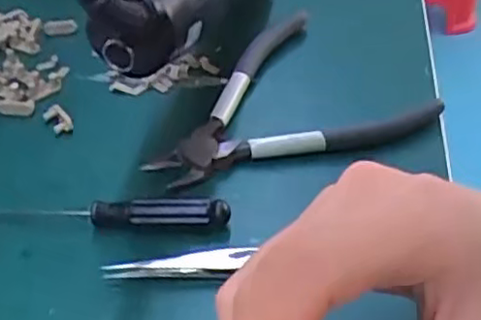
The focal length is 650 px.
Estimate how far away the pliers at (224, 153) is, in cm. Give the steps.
Edge pixels: (142, 167), (443, 103)
Actual size parallel to the image plane ≈ 15.8 cm
Apparent size = √((443 - 142)² + (167 - 103)²) = 308 px
Distance = focal length · actual size / apparent size = 650 · 15.8 / 308 = 33.3 cm
